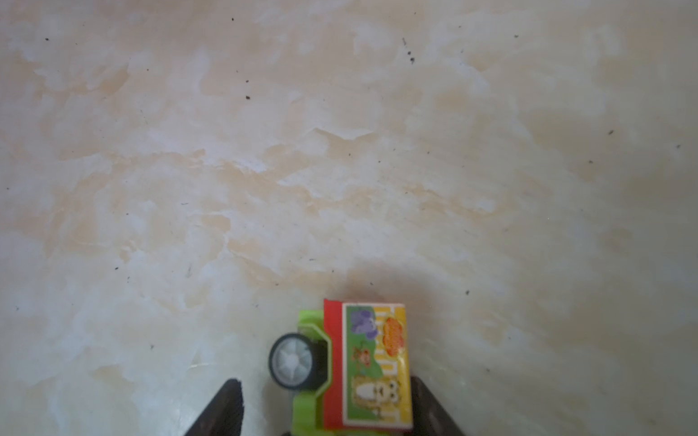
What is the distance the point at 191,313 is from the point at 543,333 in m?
0.126

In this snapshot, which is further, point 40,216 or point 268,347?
point 40,216

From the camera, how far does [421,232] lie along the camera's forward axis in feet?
0.383

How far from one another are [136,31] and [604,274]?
25.0 cm

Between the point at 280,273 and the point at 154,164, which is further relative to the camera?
the point at 154,164

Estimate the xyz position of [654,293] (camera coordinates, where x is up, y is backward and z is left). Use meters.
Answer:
(-0.022, -0.103, -0.094)

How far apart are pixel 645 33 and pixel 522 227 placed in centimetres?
9.1

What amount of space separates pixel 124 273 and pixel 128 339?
0.088 ft

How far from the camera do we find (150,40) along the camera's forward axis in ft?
0.545

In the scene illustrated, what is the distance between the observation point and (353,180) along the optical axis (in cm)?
12.6

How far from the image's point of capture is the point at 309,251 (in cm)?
11.9

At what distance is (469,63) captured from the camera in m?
0.136

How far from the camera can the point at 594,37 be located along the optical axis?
133 mm

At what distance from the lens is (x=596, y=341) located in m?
0.101

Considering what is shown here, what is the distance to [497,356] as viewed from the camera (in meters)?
0.102

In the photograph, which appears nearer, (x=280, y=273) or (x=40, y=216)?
(x=280, y=273)

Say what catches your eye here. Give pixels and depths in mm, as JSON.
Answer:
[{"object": "green car", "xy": [352, 385], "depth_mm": 79}]

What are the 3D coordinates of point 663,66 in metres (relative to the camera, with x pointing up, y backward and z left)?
(0.053, -0.126, -0.117)
